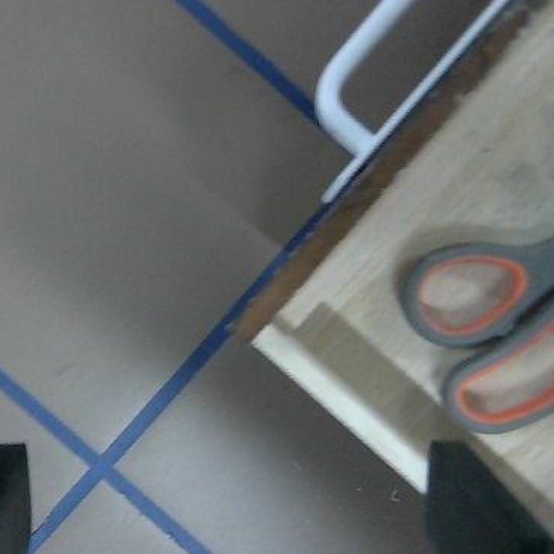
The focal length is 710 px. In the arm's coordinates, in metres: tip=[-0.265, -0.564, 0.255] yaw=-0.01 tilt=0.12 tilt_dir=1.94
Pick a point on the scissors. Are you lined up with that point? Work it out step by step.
Scissors: at (541, 298)
Spot straight below the gripper: (228, 314)
Offset right in the image ≈ 0.144 m
Offset up in the image ≈ 0.013 m
Image right, in the arm's axes = (cos(yaw), sin(yaw)) = (cos(-0.01), sin(-0.01)) = (1.000, -0.010)
Image up, in the arm's axes = (-sin(yaw), cos(yaw)) = (0.010, 1.000)
Move = offset right * image right + offset up * image up = 0.144 * (1.000, -0.010) + 0.013 * (0.010, 1.000) = (0.144, 0.012) m
Goal = tip + move = (-0.265, -0.564) + (0.144, 0.012) = (-0.121, -0.552) m
Distance to move = sqrt(0.144^2 + 0.012^2) = 0.144 m
Lined up (within 0.02 m)? 0.144 >= 0.02, so no
